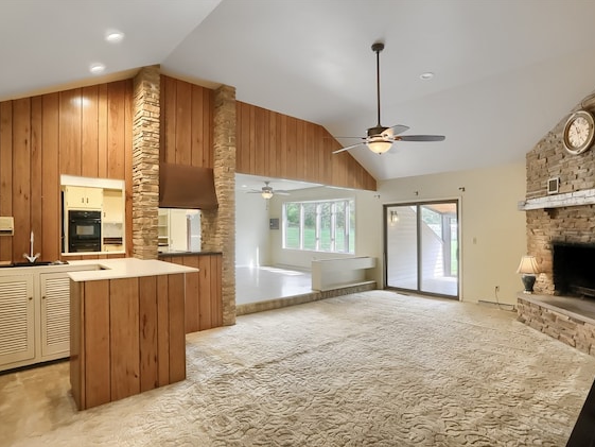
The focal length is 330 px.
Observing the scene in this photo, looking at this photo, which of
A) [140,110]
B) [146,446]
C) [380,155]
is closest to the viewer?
[146,446]

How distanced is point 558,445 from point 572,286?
12.5 ft

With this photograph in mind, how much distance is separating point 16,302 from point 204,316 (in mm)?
2170

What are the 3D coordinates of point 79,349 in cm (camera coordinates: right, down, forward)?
(-179, 104, 279)

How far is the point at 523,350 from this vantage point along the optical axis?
13.1 feet

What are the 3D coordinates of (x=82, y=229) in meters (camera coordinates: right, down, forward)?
(-2.78, 0.08, 4.38)

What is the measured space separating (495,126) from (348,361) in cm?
443

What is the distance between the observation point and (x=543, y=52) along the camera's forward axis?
150 inches

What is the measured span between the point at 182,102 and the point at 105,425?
13.2 feet

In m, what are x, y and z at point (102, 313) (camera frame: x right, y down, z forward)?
(-1.64, 0.76, 2.84)

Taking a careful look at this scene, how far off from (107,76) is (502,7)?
4.39 meters

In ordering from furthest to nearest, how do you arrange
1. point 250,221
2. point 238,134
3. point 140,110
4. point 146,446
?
point 250,221, point 238,134, point 140,110, point 146,446

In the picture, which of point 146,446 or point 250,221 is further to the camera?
point 250,221

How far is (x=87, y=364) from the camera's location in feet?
9.09

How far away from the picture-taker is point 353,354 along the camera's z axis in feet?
12.8

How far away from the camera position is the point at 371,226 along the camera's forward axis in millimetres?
8445

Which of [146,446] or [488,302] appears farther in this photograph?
[488,302]

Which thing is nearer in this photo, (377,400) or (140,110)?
(377,400)

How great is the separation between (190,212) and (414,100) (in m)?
6.33

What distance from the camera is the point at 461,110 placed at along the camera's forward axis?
530 cm

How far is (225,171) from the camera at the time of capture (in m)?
5.08

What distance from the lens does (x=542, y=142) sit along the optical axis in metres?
5.32

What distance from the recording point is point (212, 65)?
172 inches
